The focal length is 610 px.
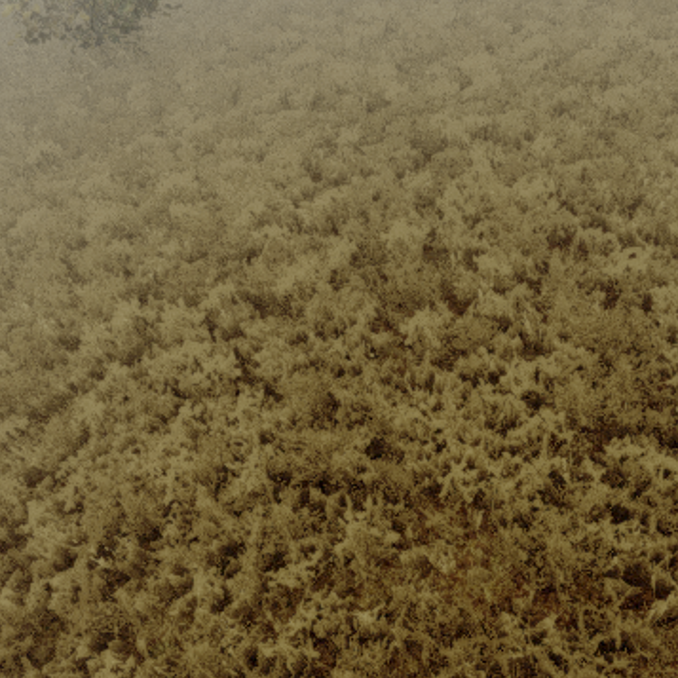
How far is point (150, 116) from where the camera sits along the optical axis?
13768 millimetres

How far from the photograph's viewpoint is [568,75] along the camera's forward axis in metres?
10.6

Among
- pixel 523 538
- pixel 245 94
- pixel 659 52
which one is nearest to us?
pixel 523 538

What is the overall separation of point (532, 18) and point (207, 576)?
13247 millimetres

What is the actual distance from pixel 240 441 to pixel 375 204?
14.2 feet

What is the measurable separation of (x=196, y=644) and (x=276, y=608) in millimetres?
826

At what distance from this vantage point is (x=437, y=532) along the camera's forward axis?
5839mm

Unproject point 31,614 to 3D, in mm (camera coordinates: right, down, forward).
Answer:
(-2755, 2451, 5995)

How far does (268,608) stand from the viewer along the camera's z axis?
18.7 ft

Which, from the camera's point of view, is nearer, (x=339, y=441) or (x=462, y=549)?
(x=462, y=549)

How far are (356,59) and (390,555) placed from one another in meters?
11.1

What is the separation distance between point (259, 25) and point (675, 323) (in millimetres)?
14399

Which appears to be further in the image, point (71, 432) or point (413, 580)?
point (71, 432)

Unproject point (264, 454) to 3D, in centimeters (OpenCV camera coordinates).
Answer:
(-71, 111, 620)

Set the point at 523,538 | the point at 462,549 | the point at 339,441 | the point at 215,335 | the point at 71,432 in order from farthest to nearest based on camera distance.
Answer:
the point at 215,335 > the point at 71,432 > the point at 339,441 > the point at 462,549 > the point at 523,538

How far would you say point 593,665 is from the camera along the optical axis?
4.52m

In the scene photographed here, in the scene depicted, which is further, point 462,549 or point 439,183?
point 439,183

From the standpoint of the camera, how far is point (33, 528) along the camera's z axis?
6.54 metres

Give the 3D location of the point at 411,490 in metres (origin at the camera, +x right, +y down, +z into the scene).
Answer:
(0.71, 1.43, 5.95)

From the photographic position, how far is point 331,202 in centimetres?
919

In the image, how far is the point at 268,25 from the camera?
15.9 meters

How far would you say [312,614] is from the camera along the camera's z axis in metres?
5.21

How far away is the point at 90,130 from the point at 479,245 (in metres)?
9.01
